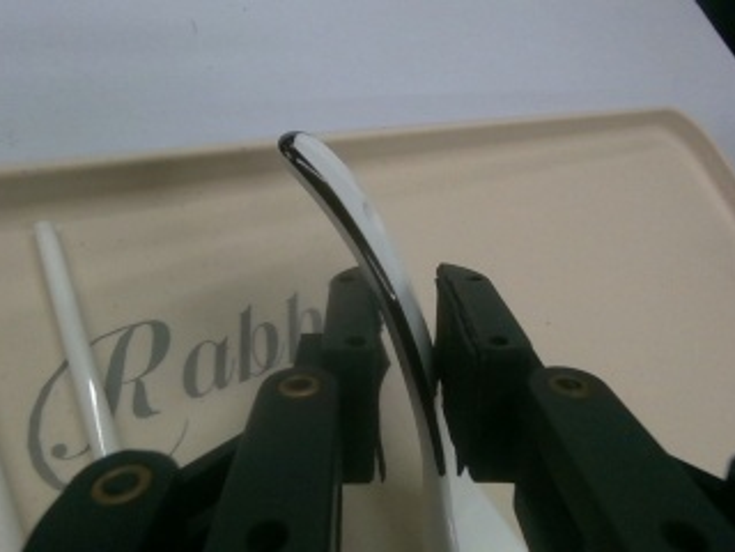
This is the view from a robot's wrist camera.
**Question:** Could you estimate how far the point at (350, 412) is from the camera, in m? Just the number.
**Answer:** 0.075

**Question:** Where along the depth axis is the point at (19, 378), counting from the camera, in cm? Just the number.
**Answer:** 9.6

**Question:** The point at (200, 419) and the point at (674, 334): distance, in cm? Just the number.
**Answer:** 20.0

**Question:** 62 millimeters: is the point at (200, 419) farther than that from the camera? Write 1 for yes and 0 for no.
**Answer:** 1

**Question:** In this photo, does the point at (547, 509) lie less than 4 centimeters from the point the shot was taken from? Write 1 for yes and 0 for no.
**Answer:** 0

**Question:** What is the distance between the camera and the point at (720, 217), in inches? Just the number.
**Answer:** 11.3

